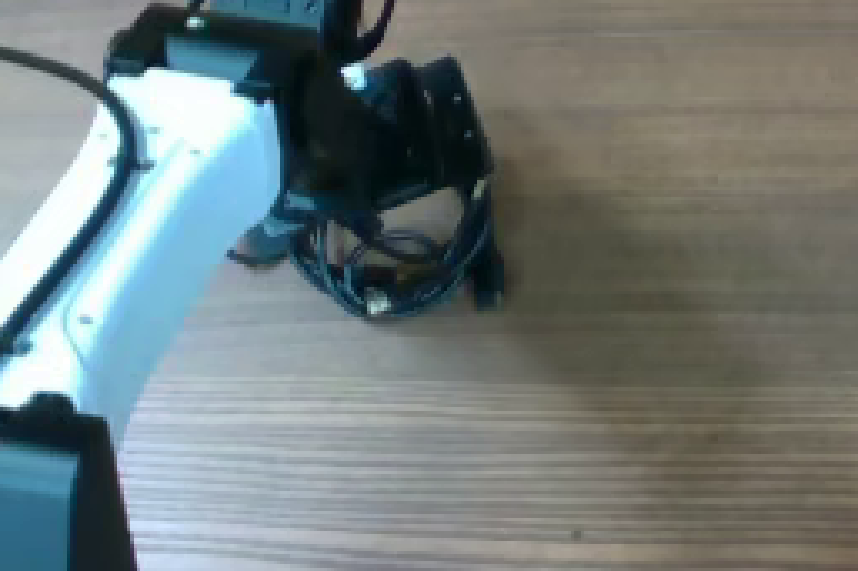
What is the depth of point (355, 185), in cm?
75.2
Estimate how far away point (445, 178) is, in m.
0.77
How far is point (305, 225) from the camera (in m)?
0.78
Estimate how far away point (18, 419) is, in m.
0.44
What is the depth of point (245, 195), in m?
0.58
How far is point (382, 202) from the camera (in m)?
0.78
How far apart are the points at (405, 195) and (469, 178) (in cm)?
3.4
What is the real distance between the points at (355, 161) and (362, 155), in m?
0.006
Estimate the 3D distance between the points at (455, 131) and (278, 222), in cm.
10.2
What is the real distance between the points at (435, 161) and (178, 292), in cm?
24.9
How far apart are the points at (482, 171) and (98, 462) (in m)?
0.37
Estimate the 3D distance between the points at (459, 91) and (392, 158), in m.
0.06
